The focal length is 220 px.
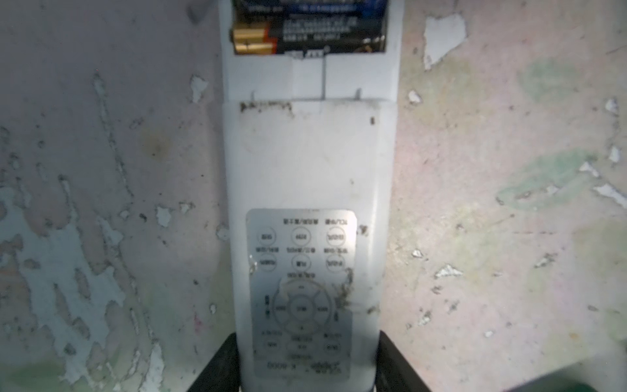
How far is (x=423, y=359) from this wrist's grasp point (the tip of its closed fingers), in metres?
0.06

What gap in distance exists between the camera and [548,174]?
0.08 m

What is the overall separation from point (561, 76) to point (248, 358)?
0.14 meters

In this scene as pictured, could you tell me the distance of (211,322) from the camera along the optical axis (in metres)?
0.10

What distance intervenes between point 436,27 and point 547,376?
0.472ft

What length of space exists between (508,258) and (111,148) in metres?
0.16

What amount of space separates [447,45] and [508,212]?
62 mm

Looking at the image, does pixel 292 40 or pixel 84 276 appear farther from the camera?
pixel 84 276

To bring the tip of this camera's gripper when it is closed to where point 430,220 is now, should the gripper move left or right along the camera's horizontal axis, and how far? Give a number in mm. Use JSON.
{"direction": "right", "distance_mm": 50}

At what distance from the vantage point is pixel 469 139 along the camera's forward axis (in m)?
0.08

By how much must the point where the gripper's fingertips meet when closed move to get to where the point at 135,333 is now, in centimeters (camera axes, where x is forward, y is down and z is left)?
(0.7, 0.0, 7.8)

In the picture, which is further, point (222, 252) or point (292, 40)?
point (222, 252)

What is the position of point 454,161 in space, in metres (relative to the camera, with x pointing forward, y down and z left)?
(0.082, -0.018, -0.056)

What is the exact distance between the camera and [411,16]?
7.4 cm

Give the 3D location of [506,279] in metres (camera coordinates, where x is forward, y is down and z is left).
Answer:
(0.090, 0.025, -0.083)

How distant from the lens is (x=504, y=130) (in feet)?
0.26

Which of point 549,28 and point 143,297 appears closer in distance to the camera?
point 549,28

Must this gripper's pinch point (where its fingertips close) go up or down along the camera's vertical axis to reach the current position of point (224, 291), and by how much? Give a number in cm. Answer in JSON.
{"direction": "up", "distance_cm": 1.9}

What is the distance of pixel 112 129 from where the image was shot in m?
0.08

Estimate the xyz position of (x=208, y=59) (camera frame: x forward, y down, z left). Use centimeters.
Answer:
(7.8, -5.2, 3.4)

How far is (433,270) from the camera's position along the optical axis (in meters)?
0.09

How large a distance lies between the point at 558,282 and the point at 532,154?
0.169 ft

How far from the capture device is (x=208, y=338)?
100 mm

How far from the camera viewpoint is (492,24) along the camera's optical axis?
0.240ft

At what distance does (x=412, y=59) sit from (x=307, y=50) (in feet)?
0.13
